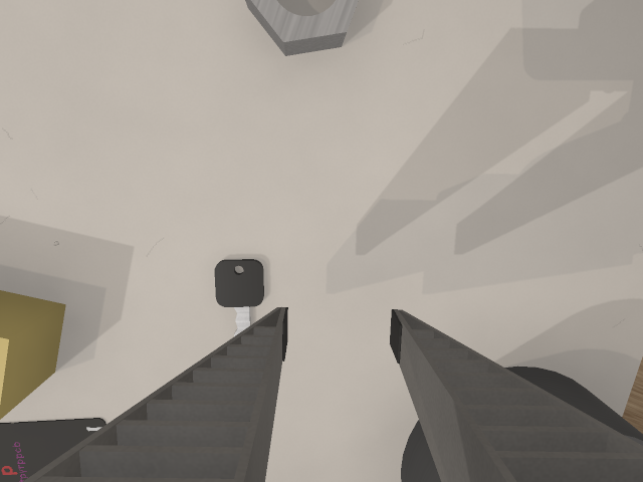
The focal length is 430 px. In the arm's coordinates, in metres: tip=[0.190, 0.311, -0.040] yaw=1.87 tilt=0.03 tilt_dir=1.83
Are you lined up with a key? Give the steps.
Key: pixel (239, 288)
Going straight down, the gripper lands at: (332, 295)
Offset right in the image ≈ -0.040 m
Offset up in the image ≈ 0.003 m
Image right, in the arm's axes = (cos(yaw), sin(yaw)) = (cos(1.87), sin(1.87)) = (-0.295, 0.956)
Image up, in the arm's axes = (-sin(yaw), cos(yaw)) = (-0.956, -0.295)
Move = offset right * image right + offset up * image up = -0.040 * (-0.295, 0.956) + 0.003 * (-0.956, -0.295) = (0.009, -0.039) m
Goal = tip + move = (0.190, 0.311) + (0.009, -0.039) = (0.199, 0.272) m
Length of the move = sqrt(0.009^2 + (-0.039)^2) = 0.040 m
Lined up (within 0.02 m)? 0.040 >= 0.02, so no
